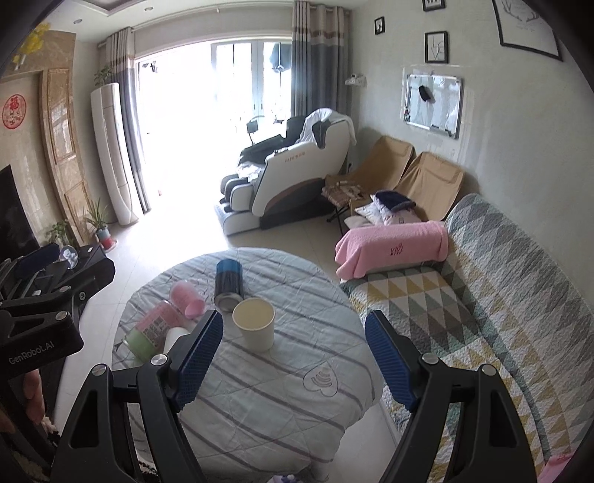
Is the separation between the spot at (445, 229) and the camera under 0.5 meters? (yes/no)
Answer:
No
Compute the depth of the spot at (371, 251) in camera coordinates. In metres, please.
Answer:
About 0.99 meters
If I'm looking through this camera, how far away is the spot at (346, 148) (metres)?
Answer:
About 2.02 meters
